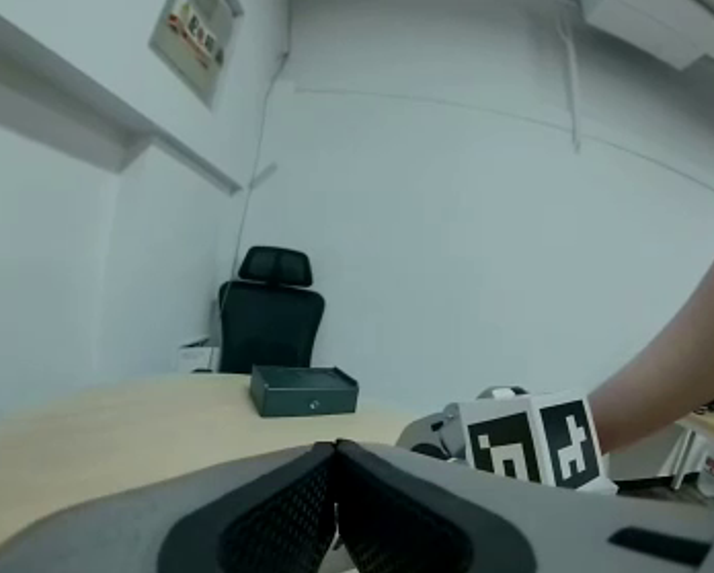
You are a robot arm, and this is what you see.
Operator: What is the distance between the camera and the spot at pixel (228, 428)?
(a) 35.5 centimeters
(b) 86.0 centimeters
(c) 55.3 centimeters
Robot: c
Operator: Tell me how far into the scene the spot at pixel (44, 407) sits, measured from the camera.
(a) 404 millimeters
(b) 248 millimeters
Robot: a
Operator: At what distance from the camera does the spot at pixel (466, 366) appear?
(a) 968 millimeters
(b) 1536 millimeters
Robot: b
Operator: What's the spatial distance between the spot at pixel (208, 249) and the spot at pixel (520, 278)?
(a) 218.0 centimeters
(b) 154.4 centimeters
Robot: b
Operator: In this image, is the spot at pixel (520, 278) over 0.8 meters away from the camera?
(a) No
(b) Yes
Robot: b
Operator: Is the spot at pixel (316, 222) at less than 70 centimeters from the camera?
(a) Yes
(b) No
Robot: b
